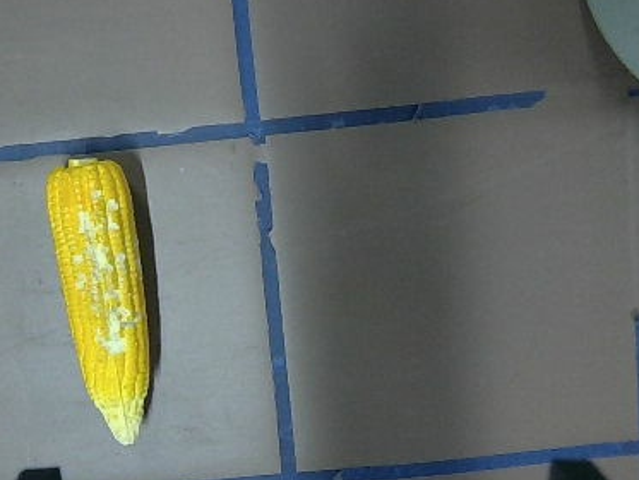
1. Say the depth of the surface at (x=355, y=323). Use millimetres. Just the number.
531
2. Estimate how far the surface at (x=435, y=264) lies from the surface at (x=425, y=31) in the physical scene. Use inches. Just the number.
5.9
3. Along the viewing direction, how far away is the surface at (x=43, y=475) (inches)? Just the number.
5.4
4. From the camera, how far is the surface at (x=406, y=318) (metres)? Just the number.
0.533
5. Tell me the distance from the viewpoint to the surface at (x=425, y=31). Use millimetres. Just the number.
501
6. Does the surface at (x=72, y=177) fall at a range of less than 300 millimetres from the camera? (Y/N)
N.
